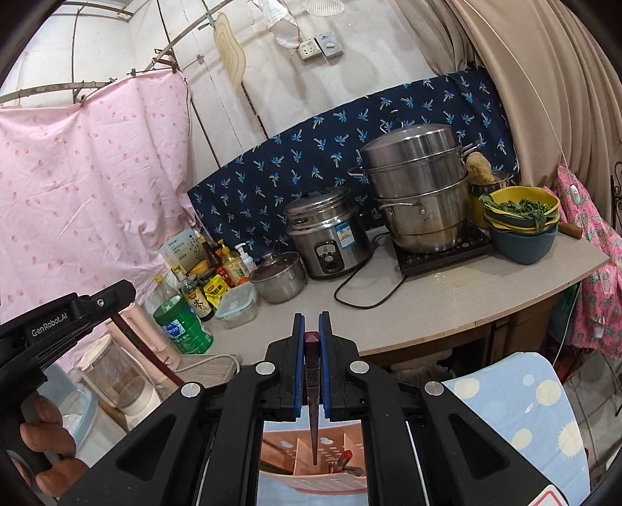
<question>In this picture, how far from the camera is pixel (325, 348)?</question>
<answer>From where the picture was taken, pixel (325, 348) is about 9.1 cm away.</answer>
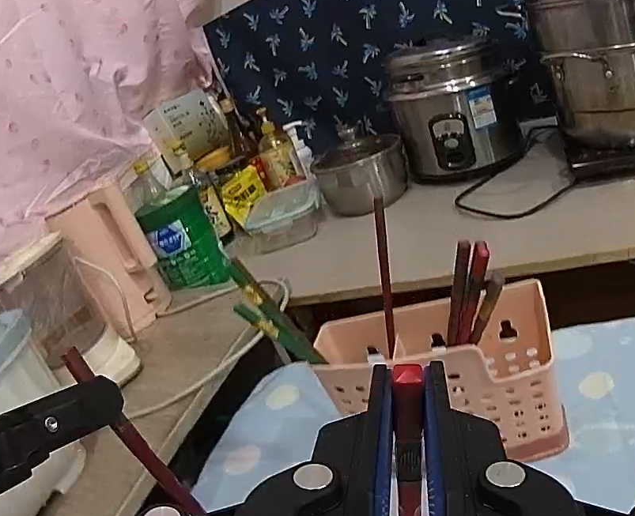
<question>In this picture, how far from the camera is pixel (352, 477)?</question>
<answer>From where the picture was taken, pixel (352, 477) is about 8.1 cm away.</answer>
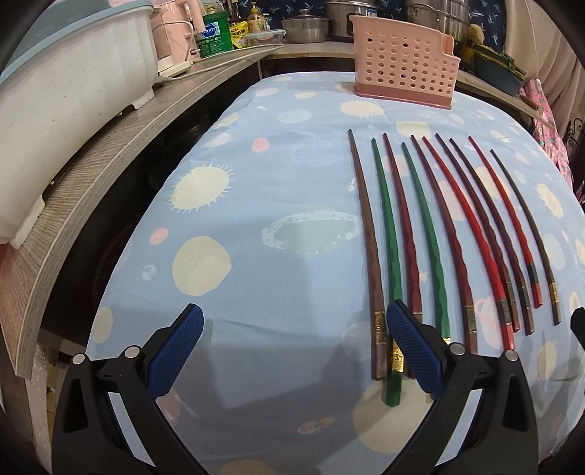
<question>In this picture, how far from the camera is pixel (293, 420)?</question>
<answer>From where the picture was taken, pixel (293, 420) is about 9.1 cm away.</answer>
